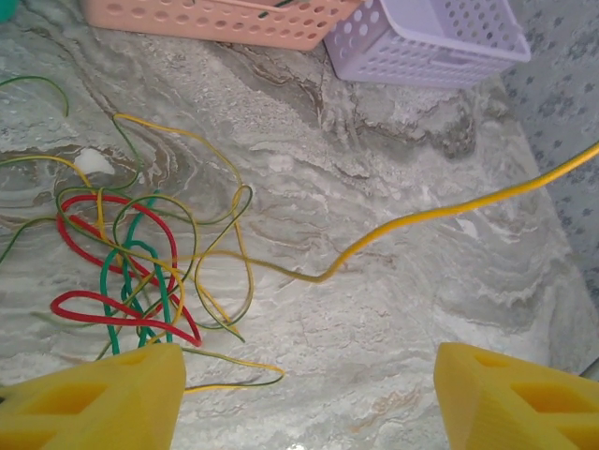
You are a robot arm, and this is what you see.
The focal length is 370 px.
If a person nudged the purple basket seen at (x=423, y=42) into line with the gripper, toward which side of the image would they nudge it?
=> left
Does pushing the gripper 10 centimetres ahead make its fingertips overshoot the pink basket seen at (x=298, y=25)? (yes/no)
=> no
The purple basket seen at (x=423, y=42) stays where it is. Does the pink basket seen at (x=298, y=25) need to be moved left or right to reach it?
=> right
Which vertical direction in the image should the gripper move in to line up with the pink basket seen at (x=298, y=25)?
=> up
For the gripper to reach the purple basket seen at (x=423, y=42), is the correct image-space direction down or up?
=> up
